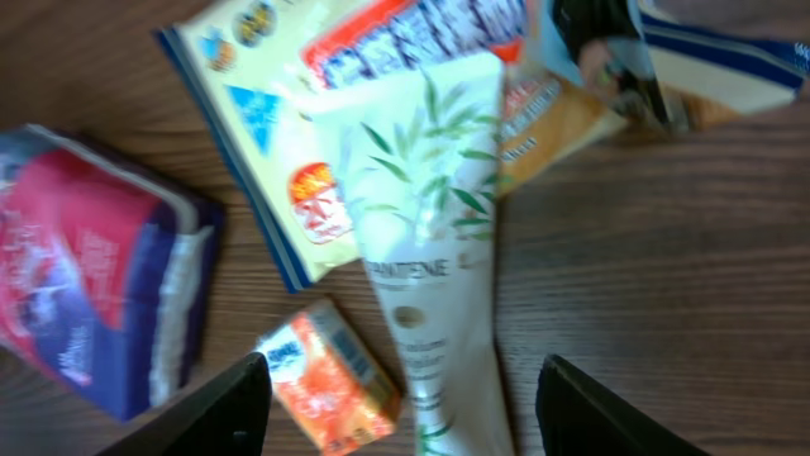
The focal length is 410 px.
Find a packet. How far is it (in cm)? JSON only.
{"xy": [336, 392], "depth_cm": 20.1}
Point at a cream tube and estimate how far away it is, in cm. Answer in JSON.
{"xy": [406, 127], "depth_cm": 14.3}
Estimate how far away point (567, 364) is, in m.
0.086
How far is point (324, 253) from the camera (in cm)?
19.8
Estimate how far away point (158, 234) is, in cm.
18.9
